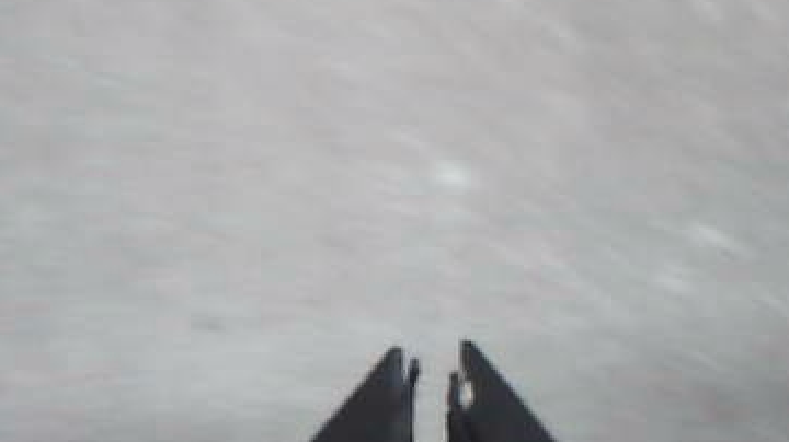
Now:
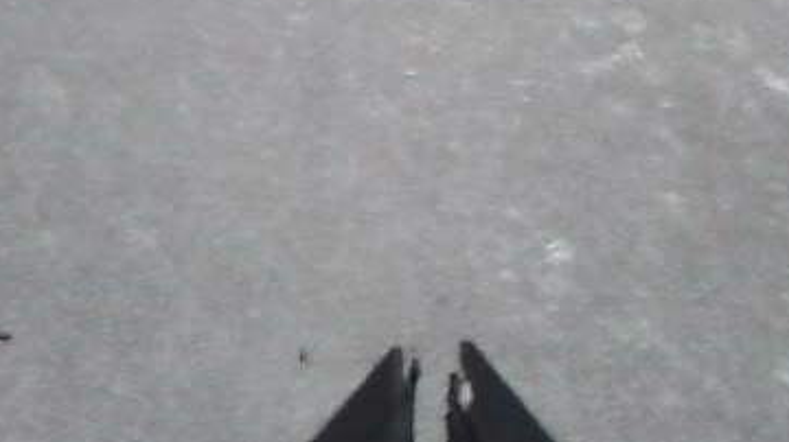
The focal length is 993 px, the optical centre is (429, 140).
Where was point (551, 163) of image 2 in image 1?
[442, 73]
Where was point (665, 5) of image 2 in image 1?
out of view
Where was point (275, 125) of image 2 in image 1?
[153, 66]
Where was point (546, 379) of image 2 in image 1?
[446, 318]
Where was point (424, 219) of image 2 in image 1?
[316, 157]
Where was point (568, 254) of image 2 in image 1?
[462, 177]
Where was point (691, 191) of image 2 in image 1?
[583, 88]
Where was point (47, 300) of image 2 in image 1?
out of view
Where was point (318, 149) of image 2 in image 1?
[202, 89]
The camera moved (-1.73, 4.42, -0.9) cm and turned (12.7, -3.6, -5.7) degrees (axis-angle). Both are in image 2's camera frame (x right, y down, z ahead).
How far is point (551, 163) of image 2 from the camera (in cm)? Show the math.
Match in image 1: (442, 73)
Lens distortion: small
Without the rotation = (442, 73) rotated by (-12.7, 3.6, 5.7) degrees = (501, 299)
Parallax in y = 299 - 163 = 136 px
Pixels from centre = 299 - 140 = 159 px
Depth = (focal length * move down - pixels from centre * move ahead) / parallax = (993 * 4.42 - 159 * (-0.9)) / 136 = (4389.06 - (-143.1)) / 136 = 4532.16 / 136 = 33.3 cm
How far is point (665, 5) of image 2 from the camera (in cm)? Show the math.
Match in image 1: out of view, so can't triangulate
Estimated depth ~ 43.2 cm
